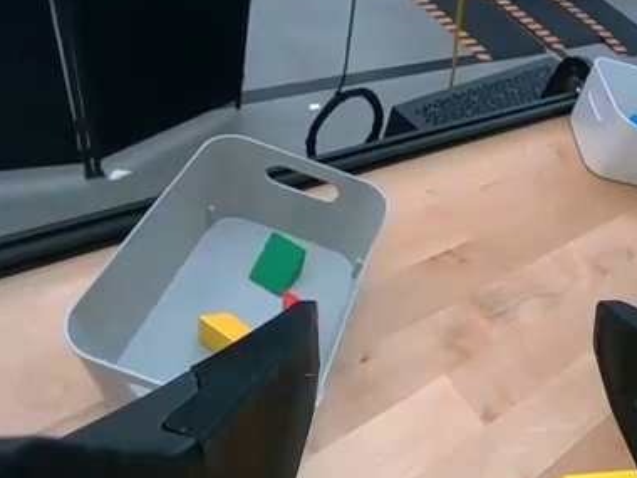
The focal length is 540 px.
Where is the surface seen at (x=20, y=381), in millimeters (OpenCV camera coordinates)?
(-177, 86, 357)

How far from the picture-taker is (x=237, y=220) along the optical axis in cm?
46.0

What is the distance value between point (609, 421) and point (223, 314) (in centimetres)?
30.1

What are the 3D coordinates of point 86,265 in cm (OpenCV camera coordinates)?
(-16.3, 1.9, 41.5)

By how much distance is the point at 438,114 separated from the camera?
3.538 ft

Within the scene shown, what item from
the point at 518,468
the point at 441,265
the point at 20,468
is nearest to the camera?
the point at 20,468

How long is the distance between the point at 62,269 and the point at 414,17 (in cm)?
261.6

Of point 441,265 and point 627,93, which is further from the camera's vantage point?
point 627,93

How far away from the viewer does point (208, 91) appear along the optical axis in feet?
5.821

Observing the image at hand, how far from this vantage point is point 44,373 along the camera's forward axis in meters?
0.363

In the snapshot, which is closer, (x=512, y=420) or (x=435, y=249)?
(x=512, y=420)

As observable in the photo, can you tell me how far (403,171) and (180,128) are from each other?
1411 mm

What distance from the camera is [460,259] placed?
47.6 cm

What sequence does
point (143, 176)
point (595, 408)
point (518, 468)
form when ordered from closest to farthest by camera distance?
1. point (518, 468)
2. point (595, 408)
3. point (143, 176)

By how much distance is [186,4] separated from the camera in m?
1.495

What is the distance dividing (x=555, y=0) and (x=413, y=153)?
324.2 cm

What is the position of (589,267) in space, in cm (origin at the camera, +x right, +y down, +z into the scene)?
(26.3, 2.8, 49.6)

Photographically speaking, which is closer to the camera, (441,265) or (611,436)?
(611,436)

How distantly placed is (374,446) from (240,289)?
151 mm

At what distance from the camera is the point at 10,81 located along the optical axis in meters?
1.381

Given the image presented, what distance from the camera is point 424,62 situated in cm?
242.3

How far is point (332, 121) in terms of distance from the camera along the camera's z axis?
6.152ft

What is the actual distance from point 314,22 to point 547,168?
6.777ft
